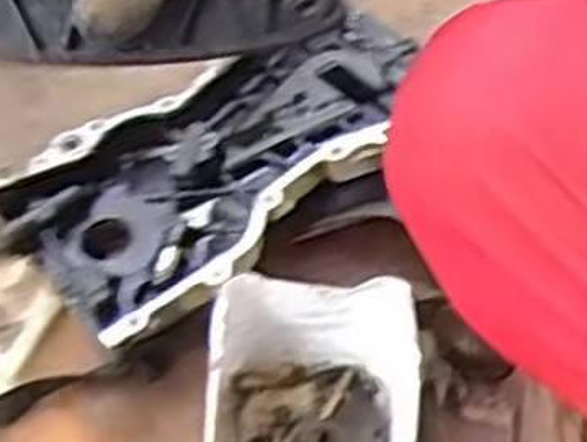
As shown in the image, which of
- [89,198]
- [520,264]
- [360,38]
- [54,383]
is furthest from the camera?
[360,38]

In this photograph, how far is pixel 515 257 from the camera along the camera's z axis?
1.344 ft

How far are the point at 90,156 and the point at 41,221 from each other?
0.07 metres

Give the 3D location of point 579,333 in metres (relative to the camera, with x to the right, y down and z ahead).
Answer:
(0.114, 0.045, 0.416)

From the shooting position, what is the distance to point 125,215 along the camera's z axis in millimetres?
802

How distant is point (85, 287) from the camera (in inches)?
29.13

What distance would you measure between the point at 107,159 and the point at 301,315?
8.92 inches

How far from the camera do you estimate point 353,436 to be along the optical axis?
2.271ft

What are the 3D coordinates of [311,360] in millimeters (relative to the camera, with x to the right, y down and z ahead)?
(13, 97, 733)

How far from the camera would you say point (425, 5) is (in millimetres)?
1022

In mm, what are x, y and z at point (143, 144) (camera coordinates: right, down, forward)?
(-117, -60, 826)

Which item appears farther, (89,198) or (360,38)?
(360,38)

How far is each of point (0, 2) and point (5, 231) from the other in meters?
0.37

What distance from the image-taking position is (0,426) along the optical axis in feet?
2.29

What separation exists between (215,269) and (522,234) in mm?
338

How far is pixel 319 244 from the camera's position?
0.81m

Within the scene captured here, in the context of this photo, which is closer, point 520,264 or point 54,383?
point 520,264

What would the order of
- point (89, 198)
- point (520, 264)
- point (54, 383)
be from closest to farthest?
1. point (520, 264)
2. point (54, 383)
3. point (89, 198)

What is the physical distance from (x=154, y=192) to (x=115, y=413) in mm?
178

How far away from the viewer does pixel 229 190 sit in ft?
2.60

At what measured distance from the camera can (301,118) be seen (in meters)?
0.84

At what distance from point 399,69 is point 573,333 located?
480 millimetres

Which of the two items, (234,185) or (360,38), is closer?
(234,185)
